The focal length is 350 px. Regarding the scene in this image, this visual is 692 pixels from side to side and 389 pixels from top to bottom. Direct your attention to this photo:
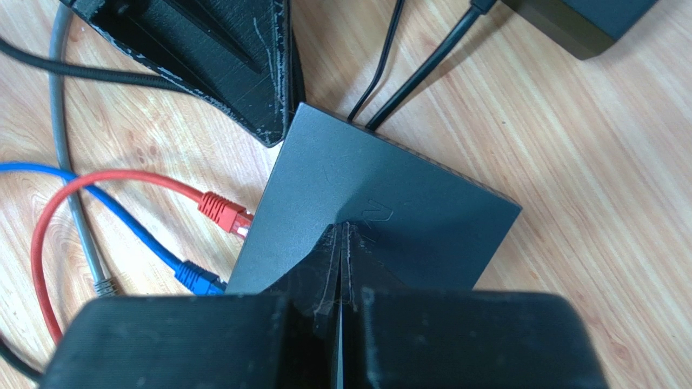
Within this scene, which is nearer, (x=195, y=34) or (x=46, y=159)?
(x=195, y=34)

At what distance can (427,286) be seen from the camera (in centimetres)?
14.6

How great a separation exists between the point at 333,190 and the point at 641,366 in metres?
0.155

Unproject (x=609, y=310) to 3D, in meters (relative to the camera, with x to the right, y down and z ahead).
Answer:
(0.118, 0.052, 0.152)

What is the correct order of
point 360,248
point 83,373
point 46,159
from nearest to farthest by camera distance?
1. point 83,373
2. point 360,248
3. point 46,159

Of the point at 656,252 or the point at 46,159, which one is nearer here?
the point at 656,252

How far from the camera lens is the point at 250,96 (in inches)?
5.34

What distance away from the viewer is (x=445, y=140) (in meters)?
0.162

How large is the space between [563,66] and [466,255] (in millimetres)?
89

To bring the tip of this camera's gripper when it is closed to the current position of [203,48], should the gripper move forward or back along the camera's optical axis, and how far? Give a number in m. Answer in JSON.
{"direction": "back", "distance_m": 0.027}

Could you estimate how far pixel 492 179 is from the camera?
0.519ft

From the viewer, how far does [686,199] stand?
0.453 feet

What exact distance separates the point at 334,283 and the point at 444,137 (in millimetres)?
101

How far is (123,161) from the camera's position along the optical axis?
221 mm

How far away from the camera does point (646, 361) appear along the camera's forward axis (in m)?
0.151

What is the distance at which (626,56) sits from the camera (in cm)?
13.7

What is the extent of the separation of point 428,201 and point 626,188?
0.084m

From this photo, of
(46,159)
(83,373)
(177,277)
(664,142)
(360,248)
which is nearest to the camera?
(83,373)

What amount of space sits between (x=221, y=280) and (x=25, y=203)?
0.180 metres

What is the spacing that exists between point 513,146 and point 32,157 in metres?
0.310

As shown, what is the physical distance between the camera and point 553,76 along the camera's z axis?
0.145 meters

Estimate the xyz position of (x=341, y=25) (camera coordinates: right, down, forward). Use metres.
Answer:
(0.000, -0.081, 0.168)

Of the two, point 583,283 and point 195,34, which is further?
point 583,283

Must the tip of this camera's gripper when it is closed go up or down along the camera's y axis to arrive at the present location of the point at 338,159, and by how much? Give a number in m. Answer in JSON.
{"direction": "up", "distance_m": 0.031}

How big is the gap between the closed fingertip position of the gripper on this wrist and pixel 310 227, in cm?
1.4

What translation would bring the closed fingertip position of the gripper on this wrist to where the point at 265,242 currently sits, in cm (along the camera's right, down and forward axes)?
(-3.4, 0.5, 1.0)

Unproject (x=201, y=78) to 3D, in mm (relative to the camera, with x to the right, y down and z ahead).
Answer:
(-52, -43, 129)
